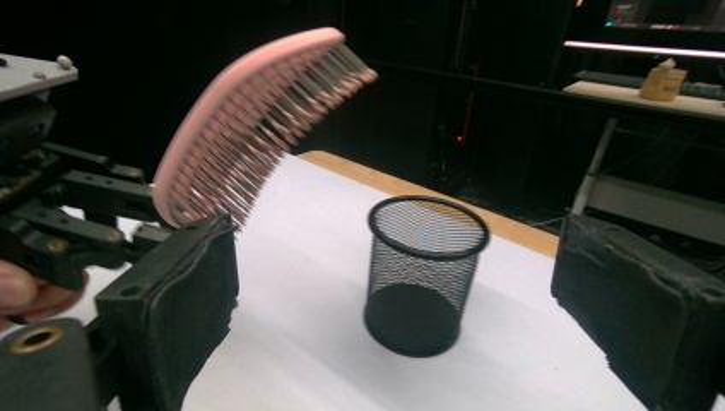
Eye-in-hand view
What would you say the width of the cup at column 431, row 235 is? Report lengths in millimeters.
Probably around 74 millimeters.
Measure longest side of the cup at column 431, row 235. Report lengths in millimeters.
It comes to about 126 millimeters.
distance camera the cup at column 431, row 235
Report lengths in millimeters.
About 305 millimeters from the camera.
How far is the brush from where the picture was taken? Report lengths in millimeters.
Roughly 145 millimeters from the viewpoint.
